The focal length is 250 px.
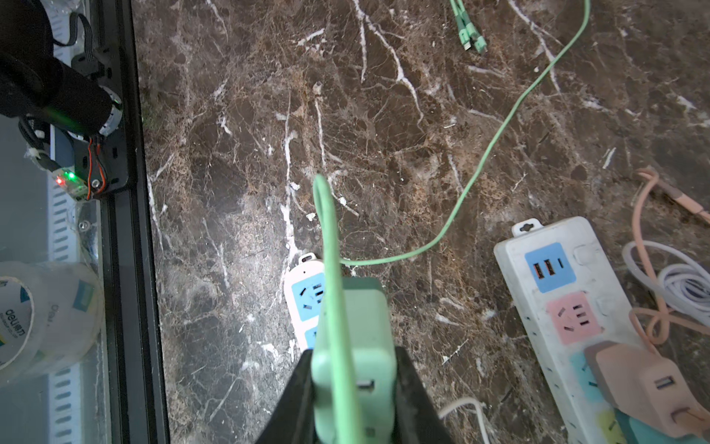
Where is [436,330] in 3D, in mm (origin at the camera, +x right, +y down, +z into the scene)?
(81, 103, 247)

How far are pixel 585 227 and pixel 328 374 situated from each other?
265 millimetres

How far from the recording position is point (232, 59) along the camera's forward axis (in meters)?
0.33

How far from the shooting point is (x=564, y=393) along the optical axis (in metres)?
0.21

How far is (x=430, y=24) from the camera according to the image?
1.012ft

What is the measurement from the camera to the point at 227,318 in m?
0.27

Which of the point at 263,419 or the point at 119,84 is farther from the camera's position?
the point at 119,84

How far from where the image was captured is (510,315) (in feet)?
0.80

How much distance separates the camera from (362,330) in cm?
8.2

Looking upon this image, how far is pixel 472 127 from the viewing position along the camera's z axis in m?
0.28

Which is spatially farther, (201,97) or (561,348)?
(201,97)

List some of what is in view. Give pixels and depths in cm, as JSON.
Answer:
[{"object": "pink adapter", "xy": [645, 384], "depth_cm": 16.0}, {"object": "pale green plug", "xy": [357, 319], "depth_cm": 8.7}]

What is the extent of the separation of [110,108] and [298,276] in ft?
1.01

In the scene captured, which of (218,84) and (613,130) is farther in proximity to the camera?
(218,84)

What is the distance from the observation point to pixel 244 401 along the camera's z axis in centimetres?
25.2

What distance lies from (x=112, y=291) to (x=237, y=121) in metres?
0.23

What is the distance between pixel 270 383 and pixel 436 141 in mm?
298

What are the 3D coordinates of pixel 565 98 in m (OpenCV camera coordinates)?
(0.235, -0.126, 0.276)
